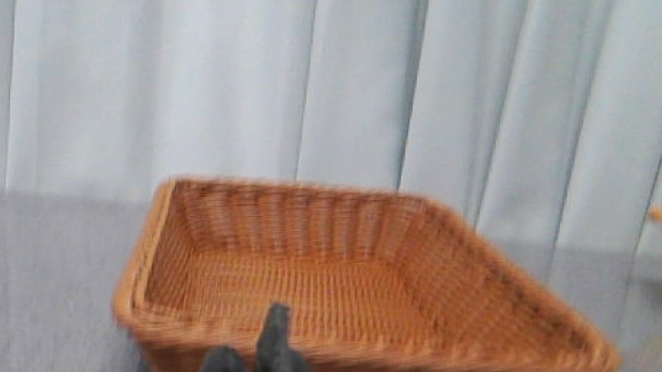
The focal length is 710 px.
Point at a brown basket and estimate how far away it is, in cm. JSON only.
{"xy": [445, 317], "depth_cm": 48.8}
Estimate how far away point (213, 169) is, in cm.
79.3
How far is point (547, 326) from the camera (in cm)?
38.8
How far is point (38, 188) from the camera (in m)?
0.791
